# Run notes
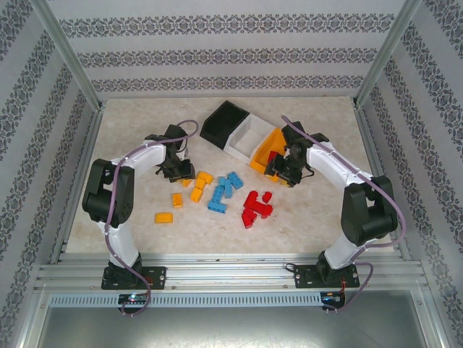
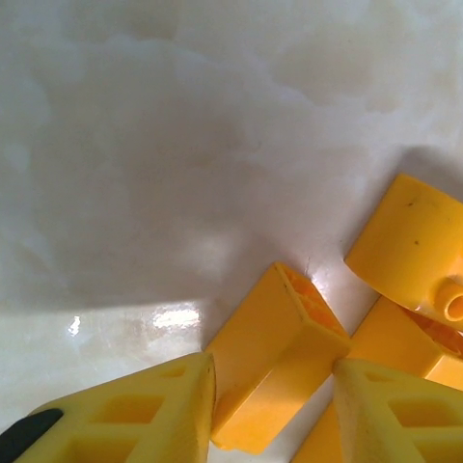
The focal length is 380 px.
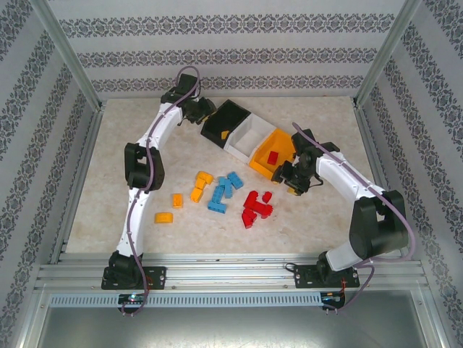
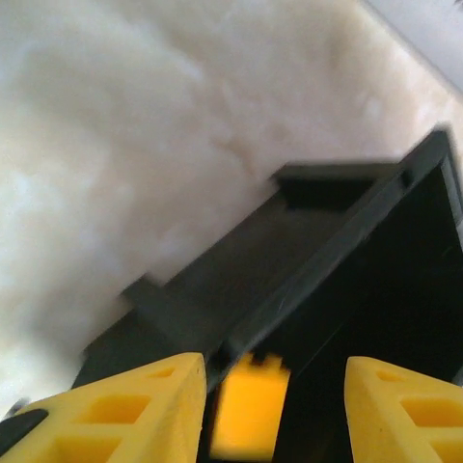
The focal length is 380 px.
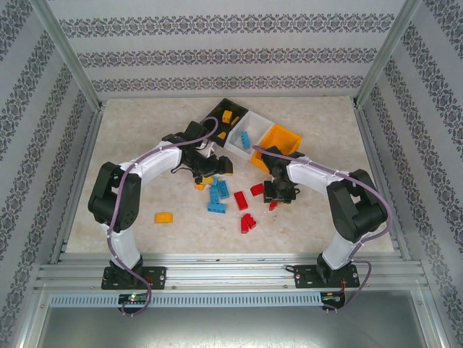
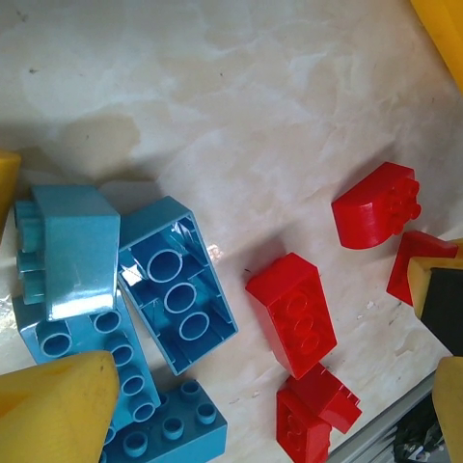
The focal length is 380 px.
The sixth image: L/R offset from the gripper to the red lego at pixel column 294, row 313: 9 mm to the right
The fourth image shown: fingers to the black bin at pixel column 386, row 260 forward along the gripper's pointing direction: 122 mm
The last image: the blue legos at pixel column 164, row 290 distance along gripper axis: 44 mm
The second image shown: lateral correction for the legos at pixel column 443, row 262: right
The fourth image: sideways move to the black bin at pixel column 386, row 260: 64 mm to the right
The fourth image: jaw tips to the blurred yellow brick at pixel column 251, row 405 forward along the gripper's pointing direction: 56 mm
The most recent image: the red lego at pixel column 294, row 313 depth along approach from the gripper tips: 82 mm
